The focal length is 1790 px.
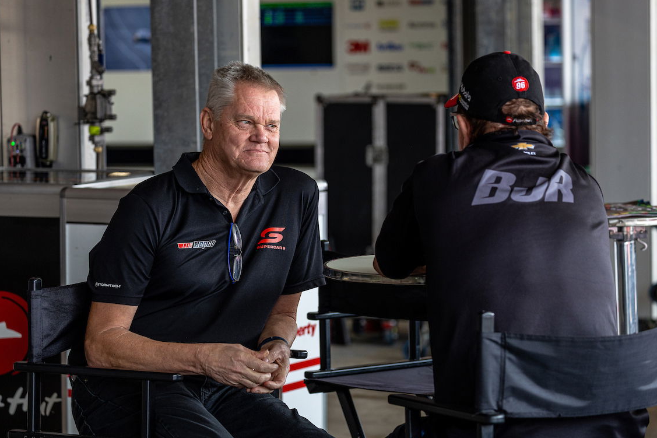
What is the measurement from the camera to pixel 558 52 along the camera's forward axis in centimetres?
1979

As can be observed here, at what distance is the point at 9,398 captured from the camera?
17.5ft

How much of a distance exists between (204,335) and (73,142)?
360 centimetres

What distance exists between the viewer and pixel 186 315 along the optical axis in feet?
12.2

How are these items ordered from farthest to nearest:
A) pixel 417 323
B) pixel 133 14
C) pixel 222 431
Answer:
pixel 133 14, pixel 417 323, pixel 222 431

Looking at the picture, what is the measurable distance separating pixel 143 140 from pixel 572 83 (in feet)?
17.6

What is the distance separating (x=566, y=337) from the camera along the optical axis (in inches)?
110

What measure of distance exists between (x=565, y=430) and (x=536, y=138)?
0.57 m

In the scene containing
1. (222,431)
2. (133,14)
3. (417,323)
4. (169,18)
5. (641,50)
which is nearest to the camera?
(222,431)

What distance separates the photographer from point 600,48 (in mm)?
10237

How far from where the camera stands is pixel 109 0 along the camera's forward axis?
19820 mm

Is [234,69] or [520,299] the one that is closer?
[520,299]

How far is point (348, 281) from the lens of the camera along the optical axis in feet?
12.9

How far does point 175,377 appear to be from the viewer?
3183mm

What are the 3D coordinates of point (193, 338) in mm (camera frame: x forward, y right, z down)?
(3706, -279, 247)

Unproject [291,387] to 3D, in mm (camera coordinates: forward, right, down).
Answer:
(5645, -117, 530)

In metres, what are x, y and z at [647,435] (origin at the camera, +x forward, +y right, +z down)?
(7.07, 1.26, 0.85)

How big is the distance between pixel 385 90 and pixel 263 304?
15.2 metres

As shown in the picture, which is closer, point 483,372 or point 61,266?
point 483,372

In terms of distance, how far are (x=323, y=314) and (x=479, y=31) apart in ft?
16.6

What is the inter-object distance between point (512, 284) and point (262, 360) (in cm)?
74

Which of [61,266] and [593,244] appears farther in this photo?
[61,266]

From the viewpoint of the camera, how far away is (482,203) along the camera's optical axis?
9.94ft
